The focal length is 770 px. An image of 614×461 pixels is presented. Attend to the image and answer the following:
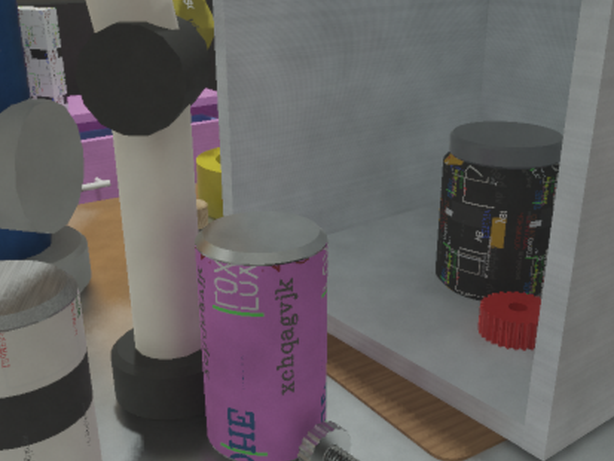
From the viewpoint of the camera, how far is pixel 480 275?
0.53 m

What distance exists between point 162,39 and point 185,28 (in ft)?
0.13

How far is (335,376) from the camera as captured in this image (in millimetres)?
479

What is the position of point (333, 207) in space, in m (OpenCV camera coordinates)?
(0.023, -0.019, 0.663)

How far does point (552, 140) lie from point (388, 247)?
173mm

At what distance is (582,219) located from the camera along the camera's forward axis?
352 millimetres

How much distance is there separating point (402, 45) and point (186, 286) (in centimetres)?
33.2

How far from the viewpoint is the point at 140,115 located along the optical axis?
1.241ft

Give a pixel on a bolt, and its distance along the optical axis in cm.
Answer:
[333, 457], 37.9 cm

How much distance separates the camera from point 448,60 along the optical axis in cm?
69.9

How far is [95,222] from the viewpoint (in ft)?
2.45

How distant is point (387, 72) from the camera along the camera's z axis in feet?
2.16

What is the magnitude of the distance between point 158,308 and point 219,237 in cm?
7.5

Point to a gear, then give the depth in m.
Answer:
[510, 320], 0.478 m

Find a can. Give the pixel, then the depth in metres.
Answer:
(262, 333), 0.367 metres

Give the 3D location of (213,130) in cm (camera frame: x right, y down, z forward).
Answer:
(-17.5, -18.7, 146.3)

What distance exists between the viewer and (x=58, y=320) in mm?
312
